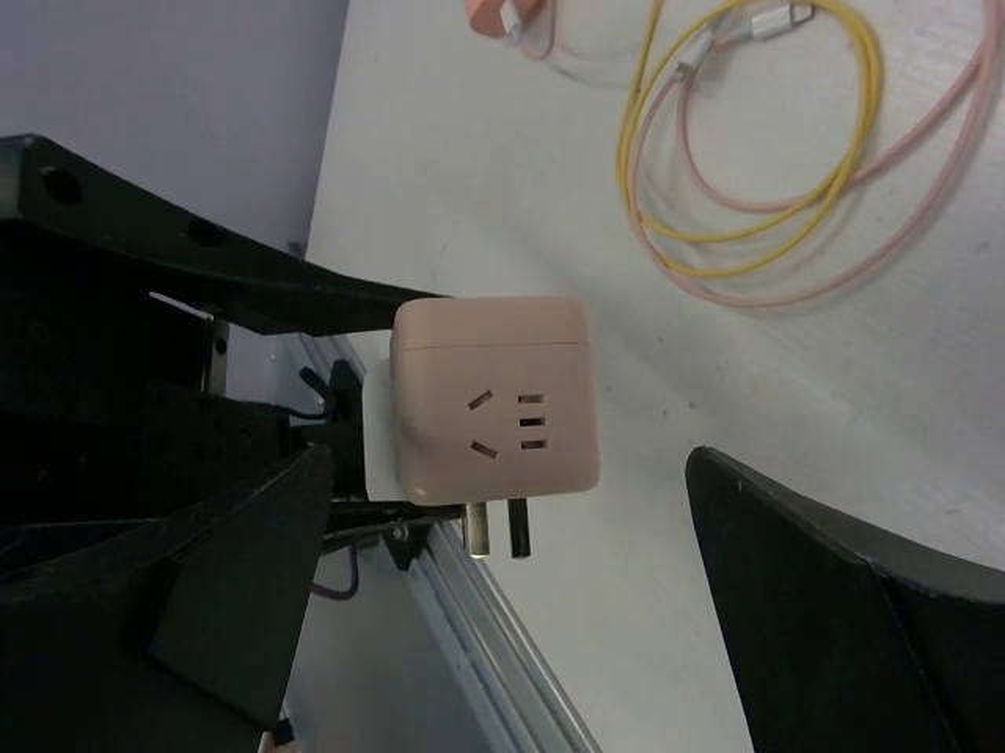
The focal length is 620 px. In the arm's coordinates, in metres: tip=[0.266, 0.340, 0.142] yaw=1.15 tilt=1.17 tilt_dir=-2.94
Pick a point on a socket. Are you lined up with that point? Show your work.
Socket: pixel (493, 375)
Going straight down, the gripper lands at: (802, 428)
Error right in the picture: about -0.018 m
Error up in the picture: about 0.020 m
Picture right, in the arm's axes = (cos(yaw), sin(yaw)) = (cos(1.15), sin(1.15)) = (0.408, 0.913)
Picture up, in the arm's axes = (-sin(yaw), cos(yaw)) = (-0.913, 0.408)
Move = error right * picture right + error up * picture up = -0.018 * (0.408, 0.913) + 0.020 * (-0.913, 0.408) = (-0.026, -0.008) m
New position = tip + move = (0.266, 0.340) + (-0.026, -0.008) = (0.240, 0.332) m
Distance to move = sqrt((-0.026)^2 + (-0.008)^2) = 0.027 m
Lined up (within 0.02 m)? 0.027 >= 0.02, so no
